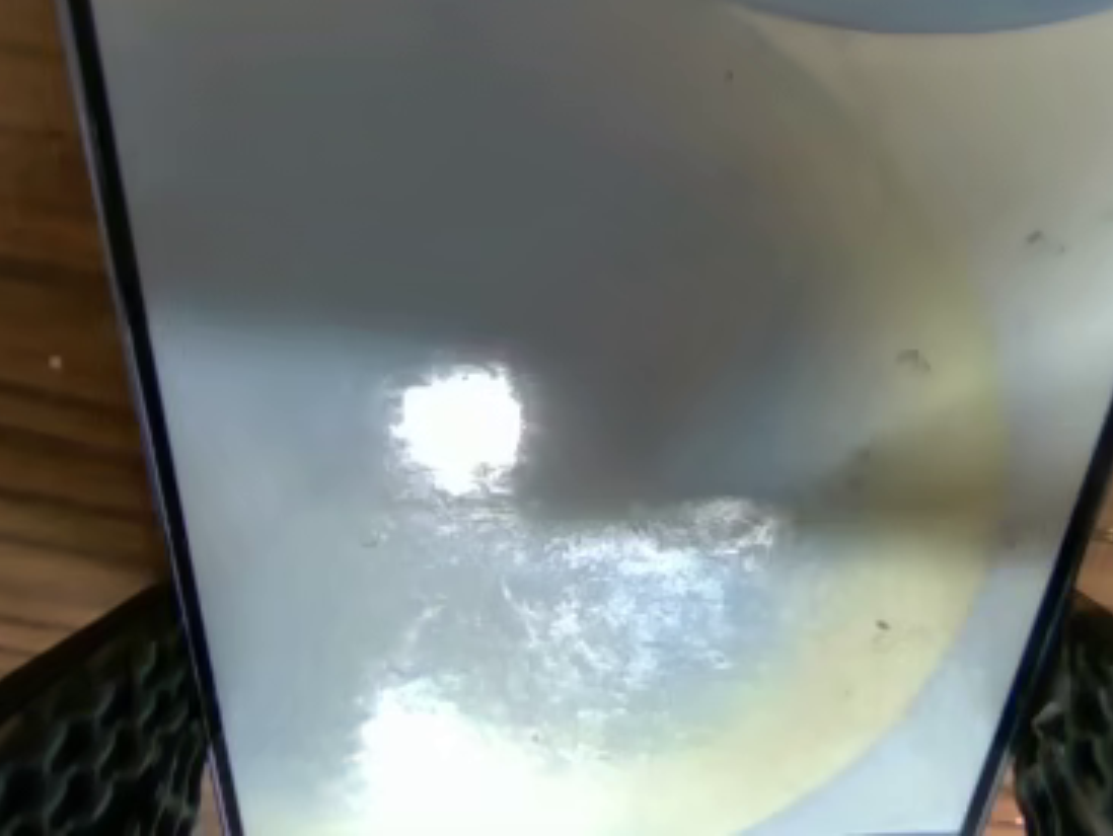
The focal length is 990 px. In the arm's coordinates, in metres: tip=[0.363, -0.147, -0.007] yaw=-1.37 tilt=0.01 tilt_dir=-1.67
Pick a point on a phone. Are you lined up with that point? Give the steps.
Phone: at (661, 74)
Where the gripper would land: (570, 640)
Error right in the picture ≈ 0.006 m
Error up in the picture ≈ 0.056 m
Picture right, in the arm's axes = (cos(yaw), sin(yaw)) = (cos(-1.37), sin(-1.37)) = (0.199, -0.980)
Picture up, in the arm's axes = (-sin(yaw), cos(yaw)) = (0.980, 0.199)
Move = error right * picture right + error up * picture up = 0.006 * (0.199, -0.980) + 0.056 * (0.980, 0.199) = (0.056, 0.005) m
Target = tip + move = (0.363, -0.147) + (0.056, 0.005) = (0.419, -0.142) m
Distance to move = sqrt(0.056^2 + 0.005^2) = 0.056 m
Lined up (within 0.02 m)? 0.056 >= 0.02, so no
